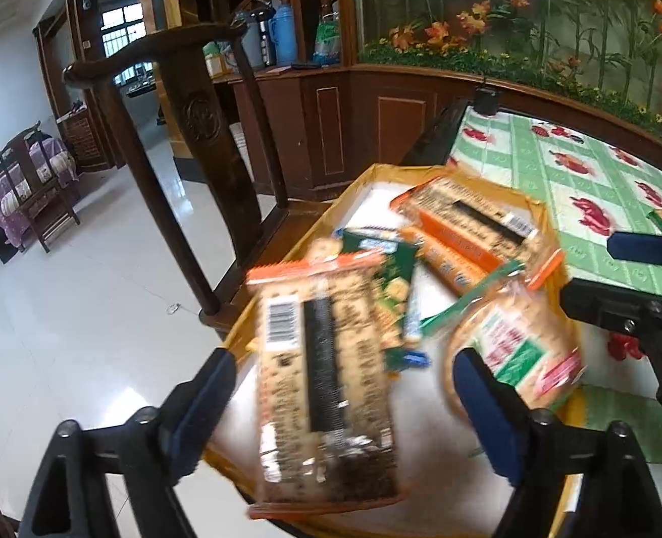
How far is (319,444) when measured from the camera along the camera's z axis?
0.335 feet

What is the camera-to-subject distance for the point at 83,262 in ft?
5.113

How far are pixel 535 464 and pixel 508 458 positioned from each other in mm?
10

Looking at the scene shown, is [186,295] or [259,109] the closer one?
[259,109]

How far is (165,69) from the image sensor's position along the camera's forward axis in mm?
384

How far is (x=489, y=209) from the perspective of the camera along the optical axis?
0.680 ft

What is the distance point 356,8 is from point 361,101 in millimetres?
485

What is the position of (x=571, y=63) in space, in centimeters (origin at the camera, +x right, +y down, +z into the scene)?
(103.6, -90.4, 81.4)

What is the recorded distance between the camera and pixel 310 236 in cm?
21.6

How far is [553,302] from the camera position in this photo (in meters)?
0.176

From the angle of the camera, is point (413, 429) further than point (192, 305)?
No

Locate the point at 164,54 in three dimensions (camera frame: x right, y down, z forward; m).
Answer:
(-0.276, -0.349, 0.362)

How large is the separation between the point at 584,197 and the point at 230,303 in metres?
0.642

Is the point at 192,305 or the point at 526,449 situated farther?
the point at 192,305

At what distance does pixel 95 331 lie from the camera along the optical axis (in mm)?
1164

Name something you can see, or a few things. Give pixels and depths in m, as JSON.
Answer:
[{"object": "dark wooden chair", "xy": [206, 128], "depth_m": 0.502}, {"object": "round cracker pack", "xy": [518, 346], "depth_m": 0.135}, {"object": "long orange-edged cracker packet", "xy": [321, 380], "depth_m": 0.118}, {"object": "yellow-rimmed tray", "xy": [538, 209], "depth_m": 0.247}, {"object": "green packet", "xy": [387, 284], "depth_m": 0.167}]

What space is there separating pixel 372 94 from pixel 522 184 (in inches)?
46.05

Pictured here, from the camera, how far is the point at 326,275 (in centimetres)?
14.8
